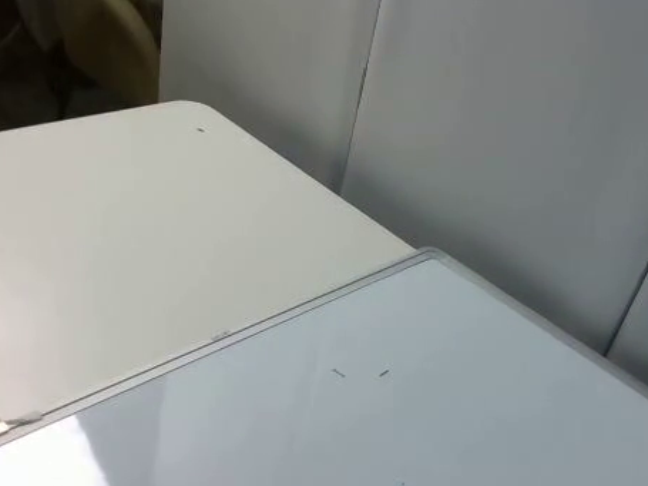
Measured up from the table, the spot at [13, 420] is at 0.0in.
